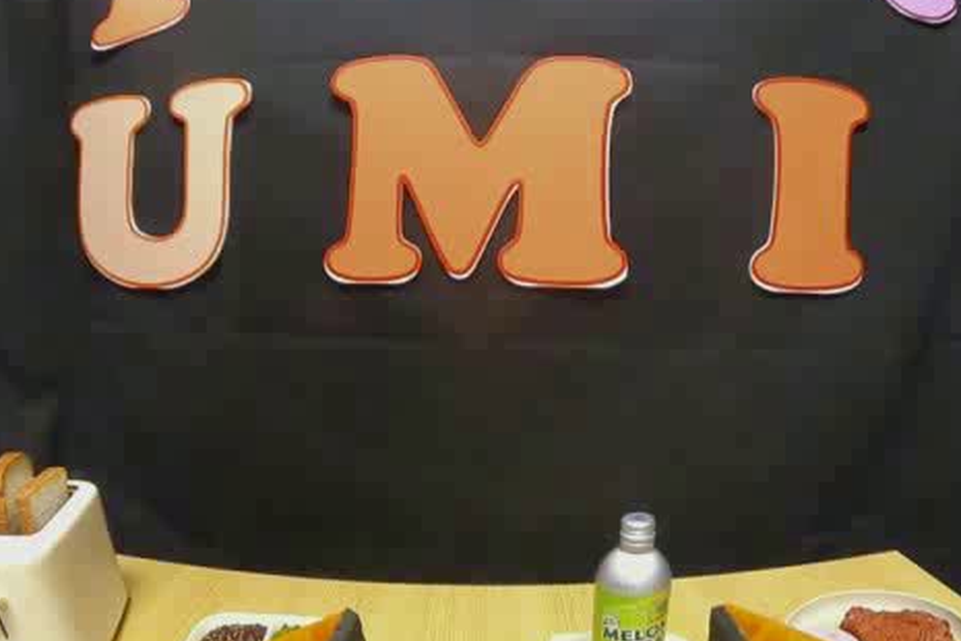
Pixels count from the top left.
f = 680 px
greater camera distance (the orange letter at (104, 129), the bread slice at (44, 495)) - the orange letter
